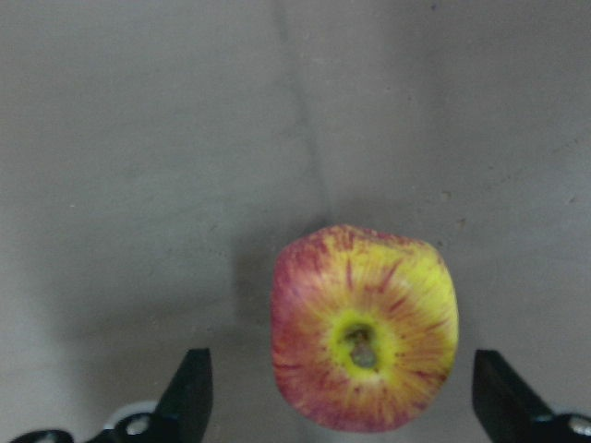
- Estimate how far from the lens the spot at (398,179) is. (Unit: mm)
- 190 millimetres
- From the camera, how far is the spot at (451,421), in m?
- 0.202 metres
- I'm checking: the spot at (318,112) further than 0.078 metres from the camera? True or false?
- True
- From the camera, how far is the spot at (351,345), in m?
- 0.148 metres
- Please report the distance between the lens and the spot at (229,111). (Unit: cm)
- 18.6 centimetres
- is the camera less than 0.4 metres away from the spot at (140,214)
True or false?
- True
